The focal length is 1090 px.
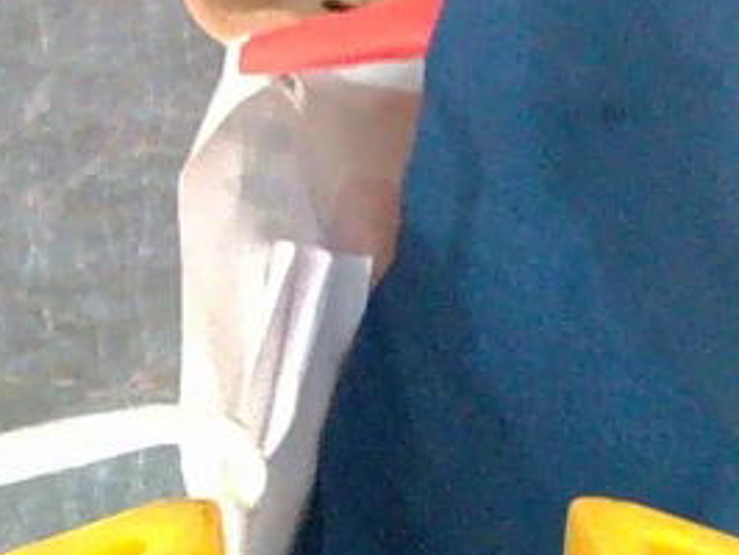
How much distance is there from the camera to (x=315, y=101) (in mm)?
165

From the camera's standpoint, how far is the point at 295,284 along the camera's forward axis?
16.4 cm

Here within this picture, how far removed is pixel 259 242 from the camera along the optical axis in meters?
0.157

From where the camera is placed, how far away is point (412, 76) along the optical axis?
0.537ft

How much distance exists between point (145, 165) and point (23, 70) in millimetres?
89

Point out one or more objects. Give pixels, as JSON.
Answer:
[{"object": "soft blue napkin", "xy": [690, 209]}]

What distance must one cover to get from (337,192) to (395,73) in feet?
0.079

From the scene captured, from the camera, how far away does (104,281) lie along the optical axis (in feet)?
1.590

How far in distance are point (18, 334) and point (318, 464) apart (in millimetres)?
371

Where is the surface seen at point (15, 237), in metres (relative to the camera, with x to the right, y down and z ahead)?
(-0.164, -0.019, 0.508)

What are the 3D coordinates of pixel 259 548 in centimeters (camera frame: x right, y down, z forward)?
(-1.5, 3.6, 15.3)

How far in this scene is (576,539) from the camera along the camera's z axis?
0.288 feet

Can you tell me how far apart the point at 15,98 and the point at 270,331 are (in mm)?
398

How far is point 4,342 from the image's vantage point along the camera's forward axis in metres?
0.506

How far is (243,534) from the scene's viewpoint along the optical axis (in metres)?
0.150
